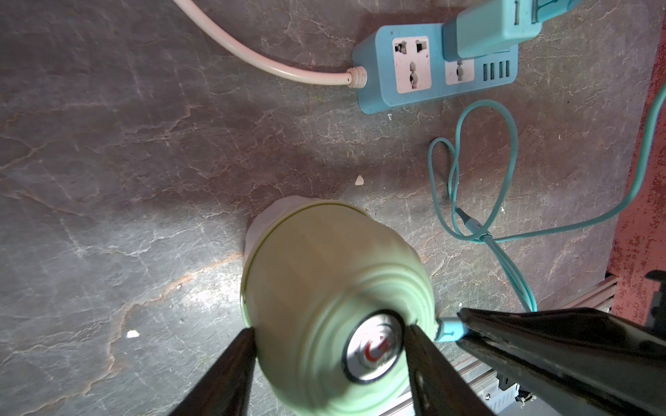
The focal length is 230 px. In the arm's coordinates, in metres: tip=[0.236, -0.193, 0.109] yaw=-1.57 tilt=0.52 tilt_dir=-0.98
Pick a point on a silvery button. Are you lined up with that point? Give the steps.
Silvery button: pixel (373, 347)
Spot straight below the gripper: (330, 339)
Error right in the picture: about 0.011 m
Error up in the picture: about 0.003 m
Picture right, in the arm's axes = (cos(yaw), sin(yaw)) = (cos(-1.57), sin(-1.57)) = (0.001, -1.000)
Picture up, in the arm's axes = (-sin(yaw), cos(yaw)) = (1.000, 0.001)
Move = error right * picture right + error up * picture up = 0.011 * (0.001, -1.000) + 0.003 * (1.000, 0.001) = (0.003, -0.011) m
New position = tip + move = (0.236, -0.193) + (0.003, -0.011) = (0.239, -0.204) m
Length of the move = sqrt(0.003^2 + (-0.011)^2) = 0.011 m
Lined up (within 0.02 m)? 0.011 < 0.02, so yes
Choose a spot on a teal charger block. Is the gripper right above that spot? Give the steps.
Teal charger block: pixel (494, 32)
Spot straight below the gripper: (330, 339)
Error right in the picture: about 0.127 m
Error up in the picture: about 0.141 m
Picture right, in the arm's axes = (cos(yaw), sin(yaw)) = (cos(-1.57), sin(-1.57)) = (0.001, -1.000)
Picture up, in the arm's axes = (-sin(yaw), cos(yaw)) = (1.000, 0.001)
Move = error right * picture right + error up * picture up = 0.127 * (0.001, -1.000) + 0.141 * (1.000, 0.001) = (0.141, -0.127) m
New position = tip + move = (0.236, -0.193) + (0.141, -0.127) = (0.377, -0.320) m
Length of the move = sqrt(0.141^2 + (-0.127)^2) = 0.190 m
Lined up (within 0.02 m)? 0.190 >= 0.02, so no
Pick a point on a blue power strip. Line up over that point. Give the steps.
Blue power strip: pixel (437, 94)
Spot straight below the gripper: (330, 339)
Error right in the picture: about 0.126 m
Error up in the picture: about 0.115 m
Picture right, in the arm's axes = (cos(yaw), sin(yaw)) = (cos(-1.57), sin(-1.57)) = (0.001, -1.000)
Picture up, in the arm's axes = (-sin(yaw), cos(yaw)) = (1.000, 0.001)
Move = error right * picture right + error up * picture up = 0.126 * (0.001, -1.000) + 0.115 * (1.000, 0.001) = (0.115, -0.126) m
New position = tip + move = (0.236, -0.193) + (0.115, -0.126) = (0.351, -0.319) m
Length of the move = sqrt(0.115^2 + (-0.126)^2) = 0.171 m
Already lined up (within 0.02 m)? 0.171 >= 0.02, so no
